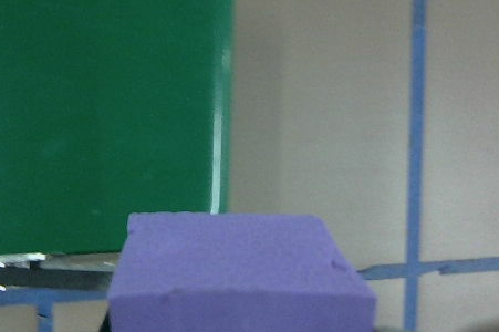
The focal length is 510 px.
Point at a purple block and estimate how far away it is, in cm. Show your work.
Pixel: (228, 298)
Endpoints: (108, 297), (374, 297)
Size in pixels = 374 - 108 = 266 px
Real size ≈ 5.6 cm
Distance = focal length * real size / size in pixels = 510 * 5.6 / 266 = 10.7 cm
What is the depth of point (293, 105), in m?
0.32
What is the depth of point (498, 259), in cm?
35.5
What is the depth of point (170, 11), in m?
0.24
